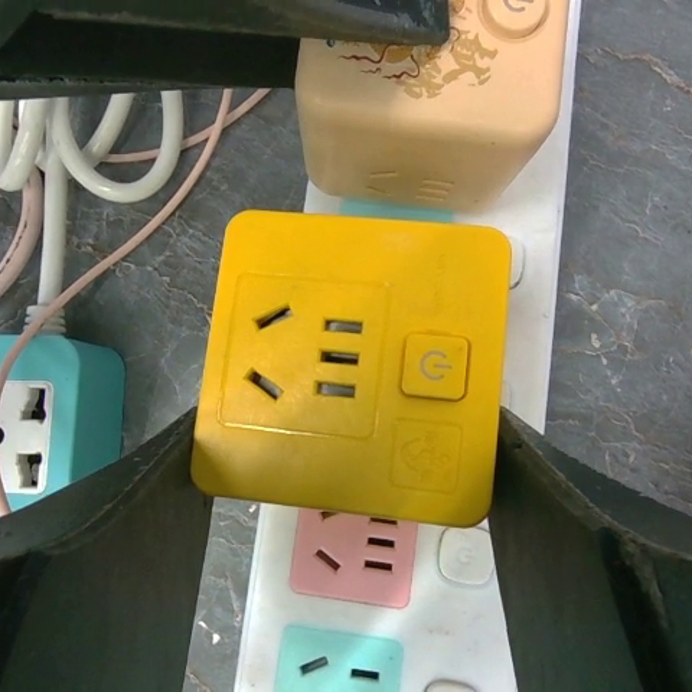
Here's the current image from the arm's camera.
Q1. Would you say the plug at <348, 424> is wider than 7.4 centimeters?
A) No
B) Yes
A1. A

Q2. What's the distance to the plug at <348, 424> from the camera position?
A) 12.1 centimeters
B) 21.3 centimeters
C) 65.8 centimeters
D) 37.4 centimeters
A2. A

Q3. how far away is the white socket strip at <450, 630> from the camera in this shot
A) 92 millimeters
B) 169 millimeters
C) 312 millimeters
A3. B

